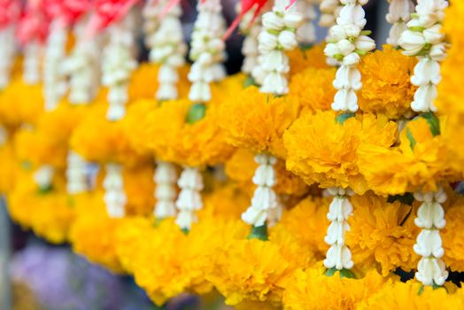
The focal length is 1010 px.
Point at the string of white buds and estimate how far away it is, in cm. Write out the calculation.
Location: (119, 65)
Endpoints: (113, 120), (127, 13)
Size in pixels = sqrt((127 - 113)^2 + (120 - 13)^2) = 108 px
Physical size ≈ 8.0 cm
Depth = focal length * physical size / size in pixels = 1010 * 8.0 / 108 = 74.8 cm
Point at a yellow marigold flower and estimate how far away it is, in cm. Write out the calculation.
Location: (334, 147)
Endpoints: (287, 158), (396, 133)
Size in pixels = sqrt((396 - 287)^2 + (158 - 133)^2) = 112 px
Physical size ≈ 6.2 cm
Depth = focal length * physical size / size in pixels = 1010 * 6.2 / 112 = 55.9 cm
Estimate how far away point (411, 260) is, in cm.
56.5
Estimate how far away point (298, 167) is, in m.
0.57
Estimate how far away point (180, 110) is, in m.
0.67
